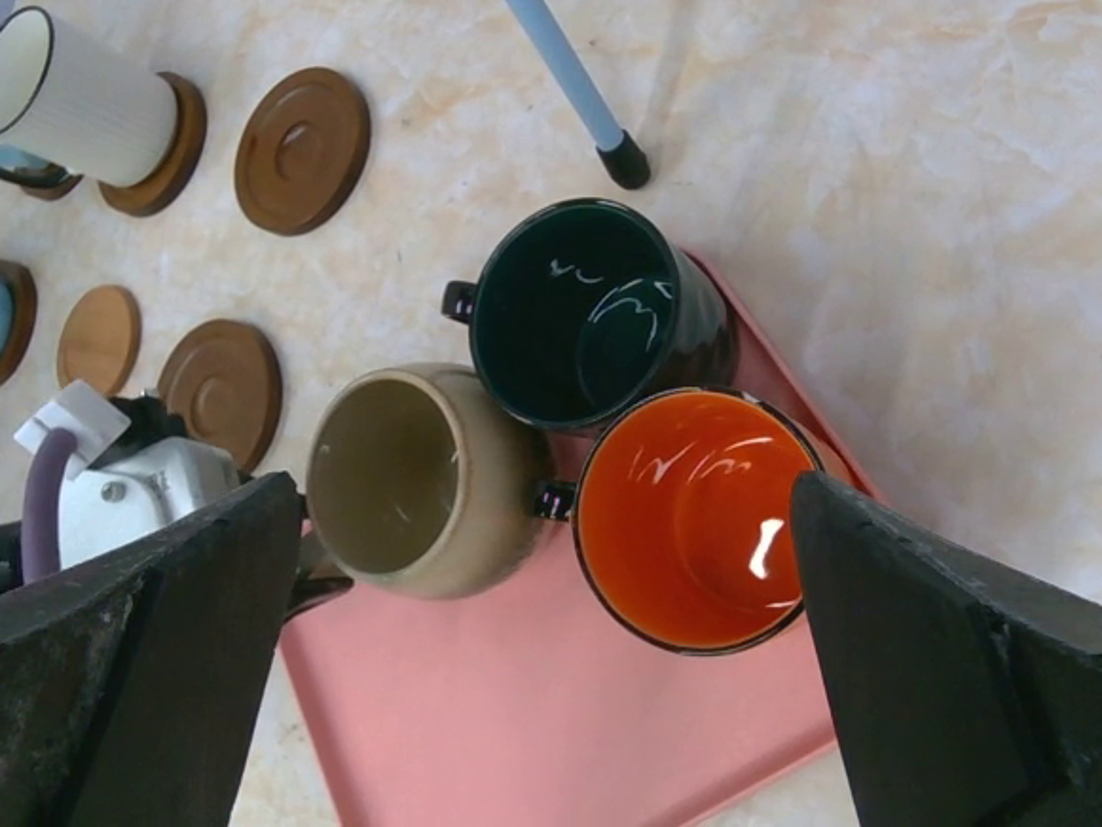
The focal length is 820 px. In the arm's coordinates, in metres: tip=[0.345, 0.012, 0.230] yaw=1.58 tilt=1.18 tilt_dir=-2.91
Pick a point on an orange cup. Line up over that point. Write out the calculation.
Orange cup: at (674, 505)
Spot straight below the gripper: (800, 546)
Offset right in the picture ≈ -0.047 m
Offset up in the picture ≈ 0.016 m
Picture right, in the arm's axes = (cos(yaw), sin(yaw)) = (cos(1.58), sin(1.58)) = (-0.009, 1.000)
Picture up, in the arm's axes = (-sin(yaw), cos(yaw)) = (-1.000, -0.009)
Move = offset right · picture right + offset up · picture up = -0.047 · (-0.009, 1.000) + 0.016 · (-1.000, -0.009) = (-0.016, -0.047) m
Goal = tip + move = (0.345, 0.012) + (-0.016, -0.047) = (0.329, -0.035) m
Length of the move = √((-0.016)² + (-0.047)²) = 0.050 m
Lined up already (within 0.02 m)? 0.050 ≥ 0.02, so no
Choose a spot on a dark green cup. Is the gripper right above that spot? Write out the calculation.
Dark green cup: at (596, 313)
Spot straight below the gripper: (800, 546)
Offset right in the picture ≈ -0.084 m
Offset up in the picture ≈ 0.107 m
Picture right, in the arm's axes = (cos(yaw), sin(yaw)) = (cos(1.58), sin(1.58)) = (-0.009, 1.000)
Picture up, in the arm's axes = (-sin(yaw), cos(yaw)) = (-1.000, -0.009)
Move = offset right · picture right + offset up · picture up = -0.084 · (-0.009, 1.000) + 0.107 · (-1.000, -0.009) = (-0.106, -0.085) m
Goal = tip + move = (0.345, 0.012) + (-0.106, -0.085) = (0.239, -0.073) m
Length of the move = √((-0.106)² + (-0.085)²) = 0.136 m
Lined up (within 0.02 m)? 0.136 ≥ 0.02, so no
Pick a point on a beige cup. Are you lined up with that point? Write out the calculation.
Beige cup: at (427, 465)
Spot straight below the gripper: (800, 546)
Offset right in the picture ≈ -0.157 m
Offset up in the picture ≈ 0.036 m
Picture right, in the arm's axes = (cos(yaw), sin(yaw)) = (cos(1.58), sin(1.58)) = (-0.009, 1.000)
Picture up, in the arm's axes = (-sin(yaw), cos(yaw)) = (-1.000, -0.009)
Move = offset right · picture right + offset up · picture up = -0.157 · (-0.009, 1.000) + 0.036 · (-1.000, -0.009) = (-0.035, -0.157) m
Goal = tip + move = (0.345, 0.012) + (-0.035, -0.157) = (0.310, -0.145) m
Length of the move = √((-0.035)² + (-0.157)²) = 0.161 m
Lined up (within 0.02 m)? 0.161 ≥ 0.02, so no
